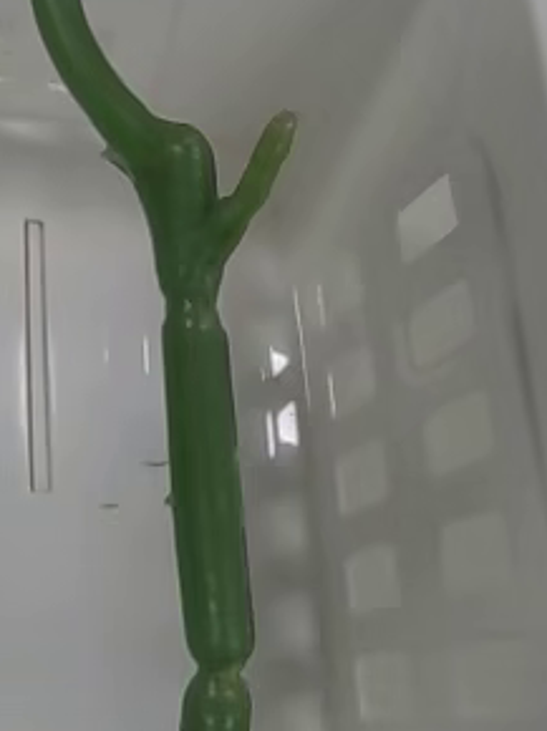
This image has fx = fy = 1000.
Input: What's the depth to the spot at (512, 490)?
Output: Roughly 19.6 cm.
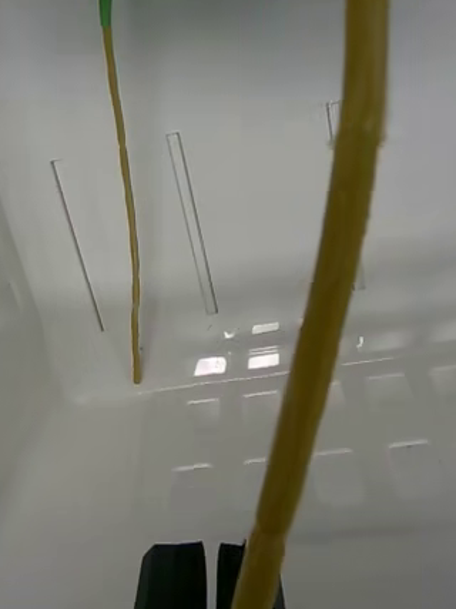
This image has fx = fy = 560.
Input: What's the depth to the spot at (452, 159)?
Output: Roughly 20.4 cm.
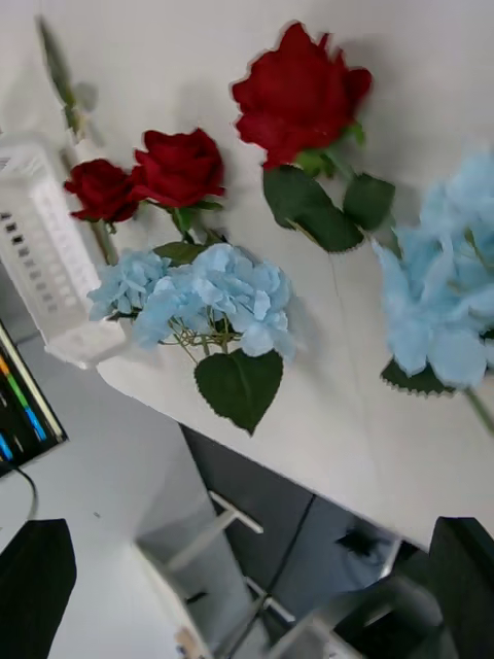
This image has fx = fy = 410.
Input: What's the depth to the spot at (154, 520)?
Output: Roughly 293.3 cm.
